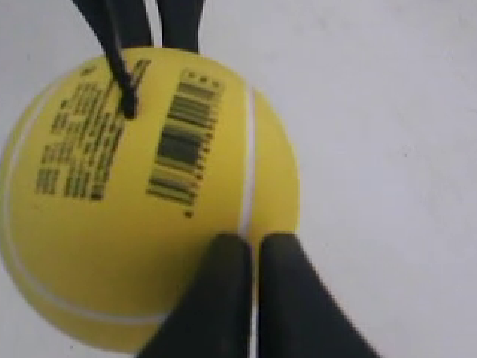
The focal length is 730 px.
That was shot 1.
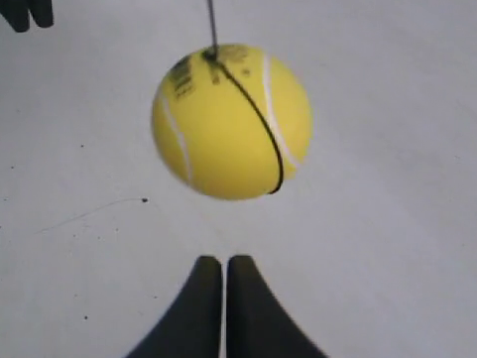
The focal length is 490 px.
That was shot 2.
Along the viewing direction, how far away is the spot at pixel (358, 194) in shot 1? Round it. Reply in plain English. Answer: The spot at pixel (358, 194) in shot 1 appears at a camera distance of 11 inches.
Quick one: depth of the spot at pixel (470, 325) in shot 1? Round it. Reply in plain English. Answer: Along the camera's viewing axis, the spot at pixel (470, 325) in shot 1 is 10 inches out.
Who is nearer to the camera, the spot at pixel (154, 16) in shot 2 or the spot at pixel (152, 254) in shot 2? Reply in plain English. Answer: In the comparison between the spot at pixel (154, 16) in shot 2 and the spot at pixel (152, 254) in shot 2, the closer to the camera is the spot at pixel (152, 254) in shot 2.
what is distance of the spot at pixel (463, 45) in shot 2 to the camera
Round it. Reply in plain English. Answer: The spot at pixel (463, 45) in shot 2 lies at roughly 16 inches from the camera.
